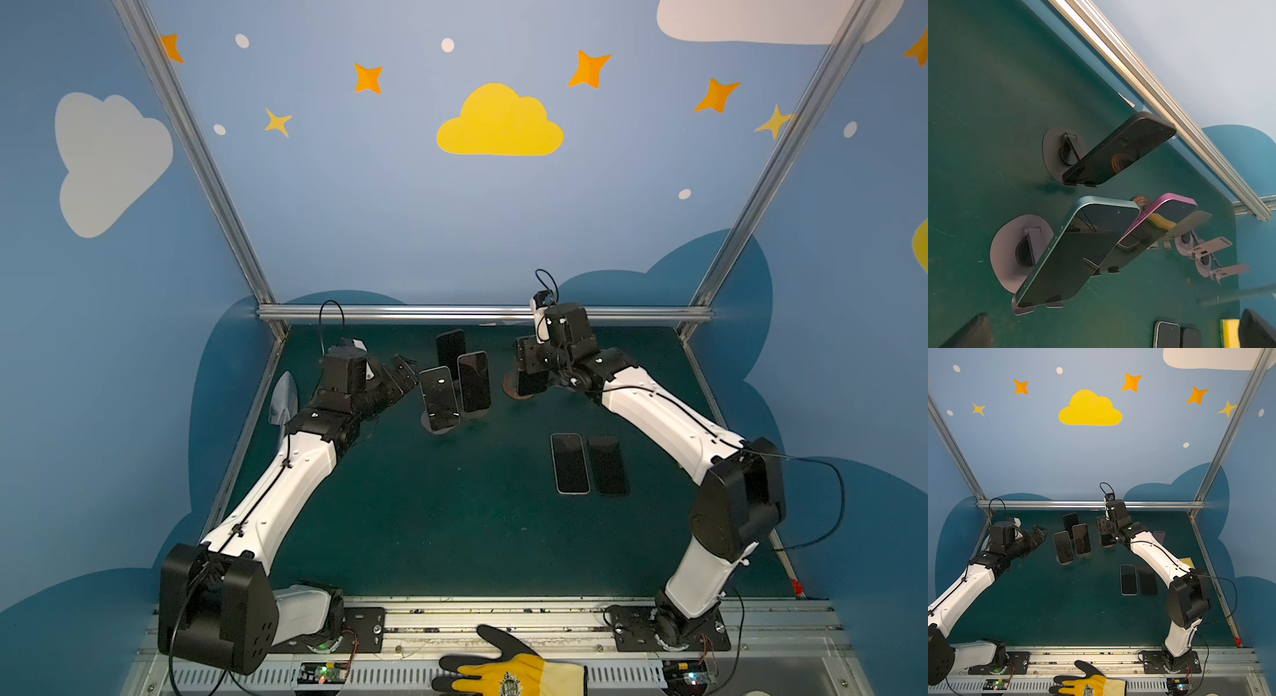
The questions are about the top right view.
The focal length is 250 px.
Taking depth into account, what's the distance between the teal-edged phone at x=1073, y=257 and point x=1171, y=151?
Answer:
429 mm
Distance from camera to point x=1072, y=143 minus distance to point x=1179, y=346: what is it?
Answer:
-97 mm
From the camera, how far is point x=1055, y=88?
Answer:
382 mm
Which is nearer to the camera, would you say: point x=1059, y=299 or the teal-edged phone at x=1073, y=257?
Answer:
the teal-edged phone at x=1073, y=257
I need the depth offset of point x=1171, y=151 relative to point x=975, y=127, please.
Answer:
294 mm
